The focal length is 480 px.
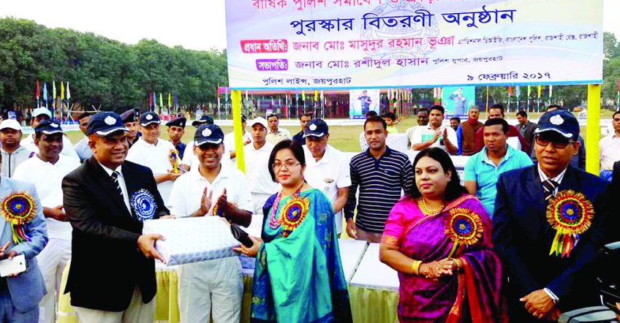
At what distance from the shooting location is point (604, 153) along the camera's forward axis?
22.6 ft

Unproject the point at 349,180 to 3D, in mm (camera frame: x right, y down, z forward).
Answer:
(357, 170, 4335)

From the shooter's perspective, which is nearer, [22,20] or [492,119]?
[492,119]

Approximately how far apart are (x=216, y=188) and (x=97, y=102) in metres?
48.6

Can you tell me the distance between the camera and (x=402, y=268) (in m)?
2.54

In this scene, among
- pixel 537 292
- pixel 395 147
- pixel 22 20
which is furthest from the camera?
pixel 22 20

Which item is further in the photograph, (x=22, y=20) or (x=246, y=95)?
(x=246, y=95)

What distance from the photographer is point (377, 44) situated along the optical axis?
16.3 feet

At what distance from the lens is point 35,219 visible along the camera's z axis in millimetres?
2867

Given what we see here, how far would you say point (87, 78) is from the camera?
44.7 metres

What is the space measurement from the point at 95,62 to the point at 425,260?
50.7 metres

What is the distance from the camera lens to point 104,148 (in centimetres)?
271

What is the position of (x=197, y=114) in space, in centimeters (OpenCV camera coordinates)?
(-1453, -611, 6171)

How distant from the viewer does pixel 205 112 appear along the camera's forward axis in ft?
227

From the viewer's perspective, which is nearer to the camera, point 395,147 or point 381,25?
point 381,25

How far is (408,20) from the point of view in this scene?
481 centimetres

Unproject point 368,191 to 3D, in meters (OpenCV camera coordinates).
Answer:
(0.52, 0.27, 4.23)

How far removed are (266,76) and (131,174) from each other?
8.64 feet

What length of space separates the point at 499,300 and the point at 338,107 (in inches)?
1947

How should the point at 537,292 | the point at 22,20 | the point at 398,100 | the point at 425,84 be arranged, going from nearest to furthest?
1. the point at 537,292
2. the point at 425,84
3. the point at 22,20
4. the point at 398,100

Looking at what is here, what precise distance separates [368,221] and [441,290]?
1779 mm

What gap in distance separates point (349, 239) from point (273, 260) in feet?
5.28

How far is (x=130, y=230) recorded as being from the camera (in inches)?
109
